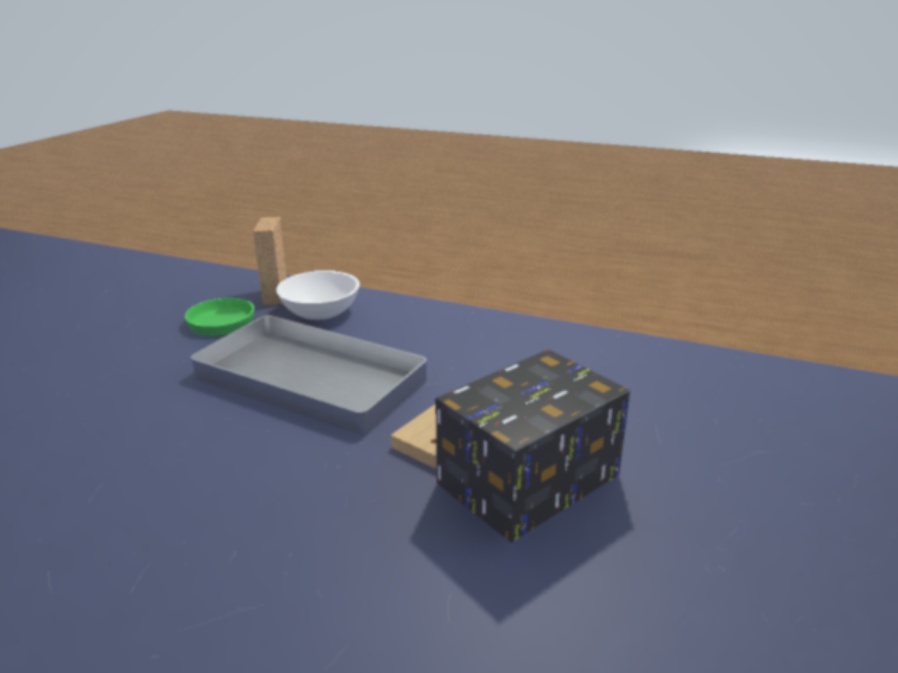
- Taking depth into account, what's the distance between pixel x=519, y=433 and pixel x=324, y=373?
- Approx. 0.302 metres.
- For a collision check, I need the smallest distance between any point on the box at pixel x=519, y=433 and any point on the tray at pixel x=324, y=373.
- Approx. 0.098 metres.
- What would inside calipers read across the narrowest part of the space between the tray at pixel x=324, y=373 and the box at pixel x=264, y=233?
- Approx. 0.081 metres.
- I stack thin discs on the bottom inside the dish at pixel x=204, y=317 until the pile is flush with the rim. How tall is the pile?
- Approx. 0.013 metres.
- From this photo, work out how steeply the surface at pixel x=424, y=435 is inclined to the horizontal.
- Approx. 1°.
